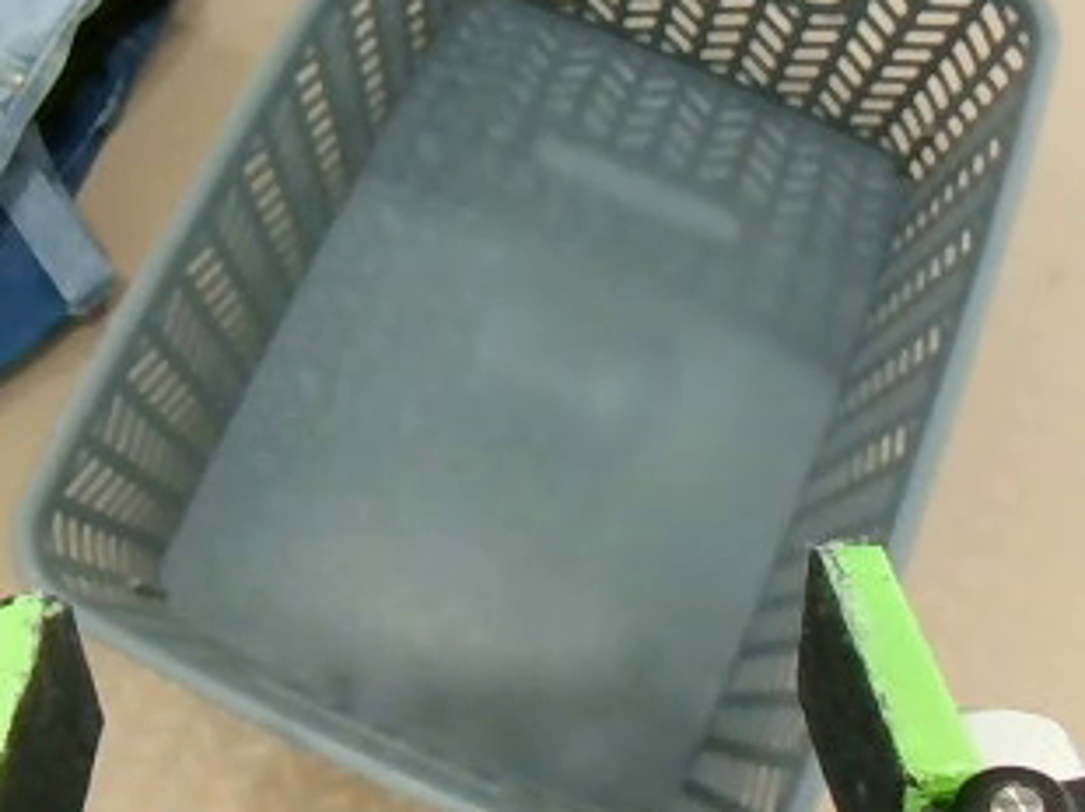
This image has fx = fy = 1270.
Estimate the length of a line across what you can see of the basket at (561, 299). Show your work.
Physical span ≈ 21.8 cm
Opposite edges: (209, 169), (928, 471)
Apparent span = √((928 − 209)² + (471 − 169)²) = 780 px
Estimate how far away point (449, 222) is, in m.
0.48
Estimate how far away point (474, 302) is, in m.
0.47
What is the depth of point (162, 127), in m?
0.49
